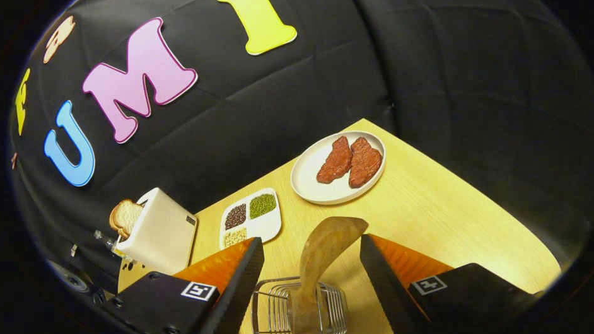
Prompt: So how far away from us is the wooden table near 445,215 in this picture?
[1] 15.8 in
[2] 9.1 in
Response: 2

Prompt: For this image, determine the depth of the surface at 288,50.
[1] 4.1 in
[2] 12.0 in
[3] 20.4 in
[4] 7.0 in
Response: 3

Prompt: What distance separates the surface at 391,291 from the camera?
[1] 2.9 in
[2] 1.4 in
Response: 1

